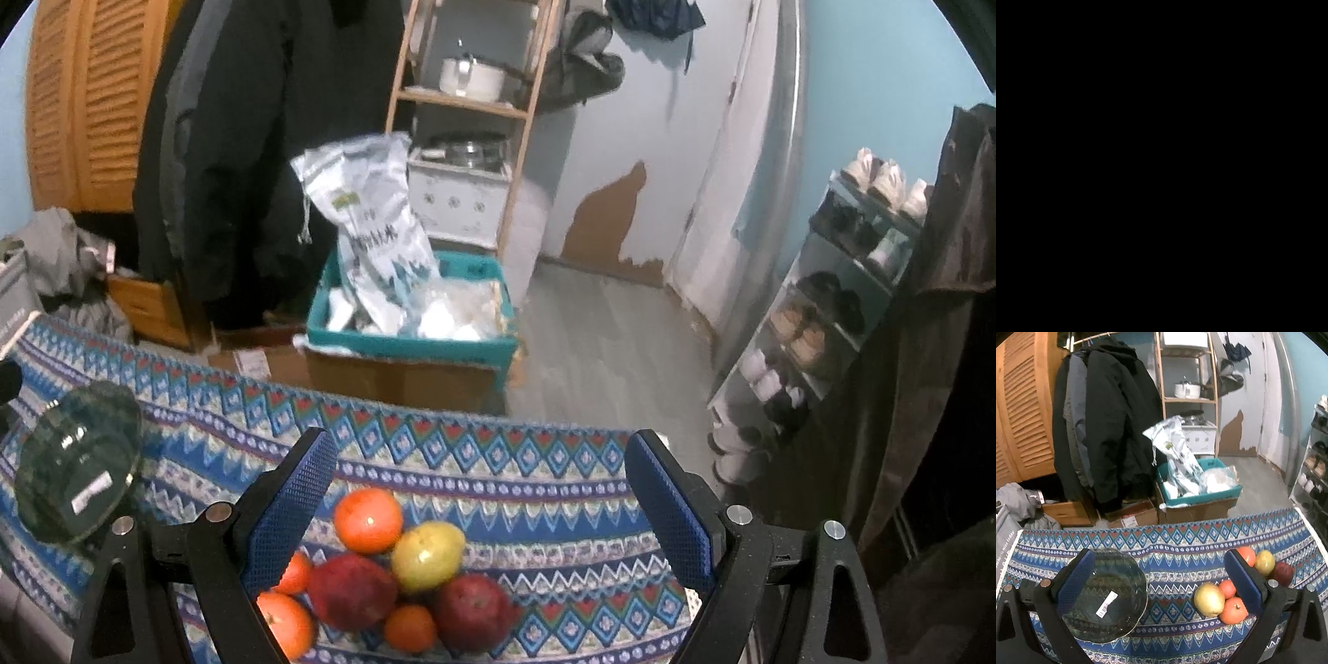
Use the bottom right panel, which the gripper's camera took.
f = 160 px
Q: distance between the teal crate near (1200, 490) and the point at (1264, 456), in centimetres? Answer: ~157.4 centimetres
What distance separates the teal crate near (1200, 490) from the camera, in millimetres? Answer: ~666 millimetres
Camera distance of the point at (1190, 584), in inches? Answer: ~12.8 inches
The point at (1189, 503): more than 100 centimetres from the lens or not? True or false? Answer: false
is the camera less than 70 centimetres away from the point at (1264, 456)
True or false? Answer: false
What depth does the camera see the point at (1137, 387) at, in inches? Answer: ~21.4 inches
